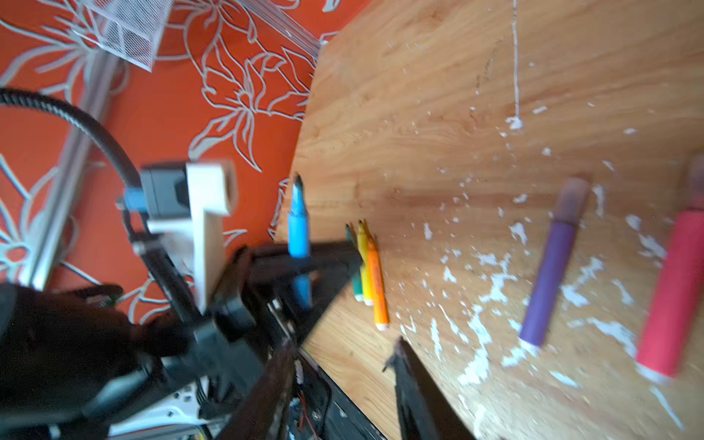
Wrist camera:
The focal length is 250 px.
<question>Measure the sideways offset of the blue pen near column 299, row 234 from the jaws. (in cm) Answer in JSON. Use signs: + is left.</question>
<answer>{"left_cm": 2.9}</answer>
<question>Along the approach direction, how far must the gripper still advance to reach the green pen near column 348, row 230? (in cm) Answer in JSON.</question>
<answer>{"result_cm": 29.9}</answer>
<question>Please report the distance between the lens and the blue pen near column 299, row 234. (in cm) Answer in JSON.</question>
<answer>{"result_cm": 17.4}</answer>
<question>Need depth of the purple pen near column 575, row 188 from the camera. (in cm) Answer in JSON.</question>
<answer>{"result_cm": 20.0}</answer>
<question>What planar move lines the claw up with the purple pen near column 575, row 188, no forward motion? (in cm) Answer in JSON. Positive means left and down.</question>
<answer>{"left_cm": -19.1, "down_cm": -1.4}</answer>
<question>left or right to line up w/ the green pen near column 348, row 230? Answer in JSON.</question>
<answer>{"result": "right"}</answer>
